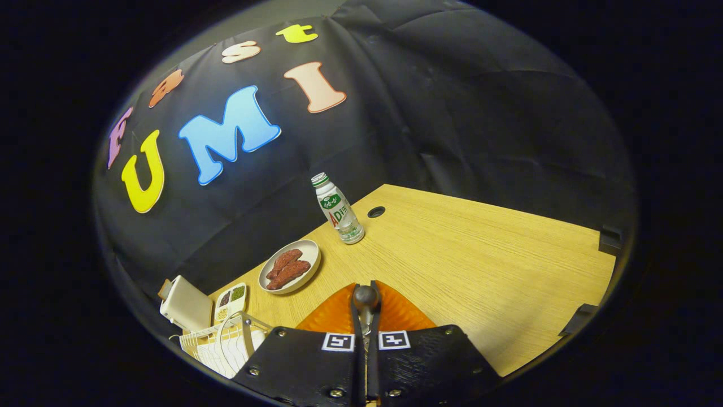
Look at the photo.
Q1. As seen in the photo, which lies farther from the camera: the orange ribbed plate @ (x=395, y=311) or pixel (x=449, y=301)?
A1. pixel (x=449, y=301)

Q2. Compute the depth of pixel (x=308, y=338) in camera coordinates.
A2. approx. 0.061 m

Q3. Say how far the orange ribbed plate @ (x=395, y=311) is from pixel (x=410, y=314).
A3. approx. 0.009 m

